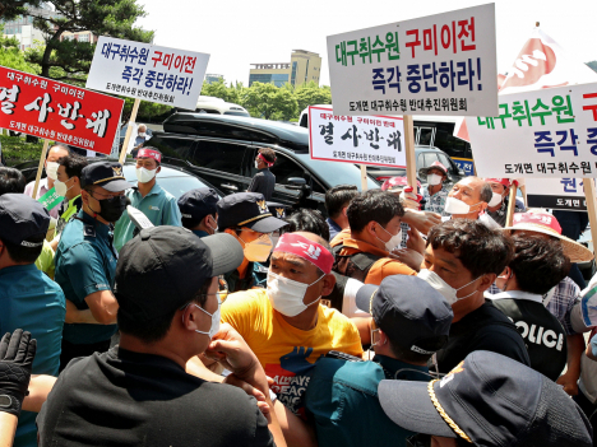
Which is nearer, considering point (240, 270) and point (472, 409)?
point (472, 409)

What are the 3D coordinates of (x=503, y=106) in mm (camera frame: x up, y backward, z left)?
(858, -4030, -1497)

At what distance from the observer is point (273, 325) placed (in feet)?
7.32

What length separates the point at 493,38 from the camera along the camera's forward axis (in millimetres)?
3650

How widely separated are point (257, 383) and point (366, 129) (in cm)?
488

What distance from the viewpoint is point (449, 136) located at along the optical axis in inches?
628

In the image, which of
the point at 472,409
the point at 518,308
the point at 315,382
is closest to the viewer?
the point at 472,409

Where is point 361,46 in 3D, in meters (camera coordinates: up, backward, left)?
(1.43, -4.43, -0.51)

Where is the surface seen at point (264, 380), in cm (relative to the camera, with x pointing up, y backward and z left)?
(-46, -159, 10)

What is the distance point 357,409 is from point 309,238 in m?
0.86

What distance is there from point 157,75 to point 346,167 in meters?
3.61

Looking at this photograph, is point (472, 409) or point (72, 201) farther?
point (72, 201)

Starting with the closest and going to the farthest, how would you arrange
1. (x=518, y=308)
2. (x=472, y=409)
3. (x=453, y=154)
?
(x=472, y=409) → (x=518, y=308) → (x=453, y=154)

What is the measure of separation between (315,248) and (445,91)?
210 cm

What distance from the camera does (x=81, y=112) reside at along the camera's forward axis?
5.59 meters

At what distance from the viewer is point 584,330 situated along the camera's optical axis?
328 centimetres

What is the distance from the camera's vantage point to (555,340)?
2.61 metres

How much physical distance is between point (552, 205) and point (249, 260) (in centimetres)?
264

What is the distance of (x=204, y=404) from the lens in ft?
4.13

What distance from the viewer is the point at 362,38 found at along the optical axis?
4422 millimetres

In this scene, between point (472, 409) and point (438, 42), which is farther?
point (438, 42)

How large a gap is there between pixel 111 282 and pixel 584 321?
8.94 ft

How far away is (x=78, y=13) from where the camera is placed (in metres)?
19.3
